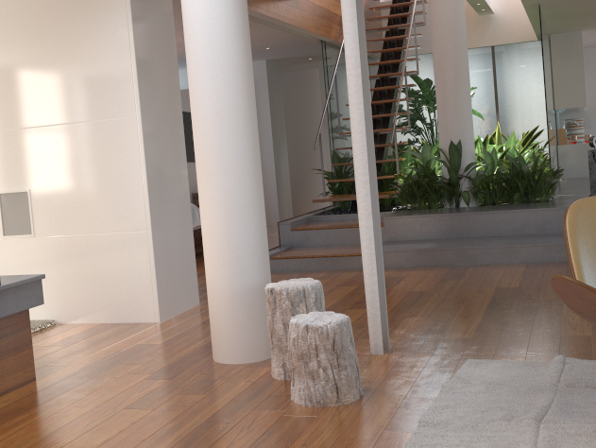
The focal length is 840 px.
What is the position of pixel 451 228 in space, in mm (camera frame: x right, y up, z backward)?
(1337, -35, -7313)

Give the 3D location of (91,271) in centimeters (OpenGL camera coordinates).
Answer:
(-136, -31, -550)

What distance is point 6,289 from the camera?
12.9ft

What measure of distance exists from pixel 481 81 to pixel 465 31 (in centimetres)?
426

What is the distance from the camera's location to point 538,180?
7.60 metres

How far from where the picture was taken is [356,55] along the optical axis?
3.96 metres

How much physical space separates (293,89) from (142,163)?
311 inches

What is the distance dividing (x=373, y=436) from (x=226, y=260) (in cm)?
141

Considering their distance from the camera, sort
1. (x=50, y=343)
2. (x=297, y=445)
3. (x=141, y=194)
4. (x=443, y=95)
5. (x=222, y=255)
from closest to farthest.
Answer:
1. (x=297, y=445)
2. (x=222, y=255)
3. (x=50, y=343)
4. (x=141, y=194)
5. (x=443, y=95)

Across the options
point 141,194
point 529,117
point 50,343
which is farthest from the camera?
point 529,117

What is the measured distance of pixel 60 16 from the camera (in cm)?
537

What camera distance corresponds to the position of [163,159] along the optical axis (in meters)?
5.53

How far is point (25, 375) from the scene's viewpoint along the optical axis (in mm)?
4060

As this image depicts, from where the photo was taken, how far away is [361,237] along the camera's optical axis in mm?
4070

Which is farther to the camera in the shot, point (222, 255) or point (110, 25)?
point (110, 25)

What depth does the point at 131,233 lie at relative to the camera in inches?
212

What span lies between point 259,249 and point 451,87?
4233 millimetres

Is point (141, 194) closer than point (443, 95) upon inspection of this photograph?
Yes

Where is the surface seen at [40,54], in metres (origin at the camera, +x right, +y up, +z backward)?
(-1.70, 1.12, -5.45)

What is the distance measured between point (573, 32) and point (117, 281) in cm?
776

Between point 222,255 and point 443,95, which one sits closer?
point 222,255

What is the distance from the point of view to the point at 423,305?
206 inches

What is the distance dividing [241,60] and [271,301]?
1188 millimetres
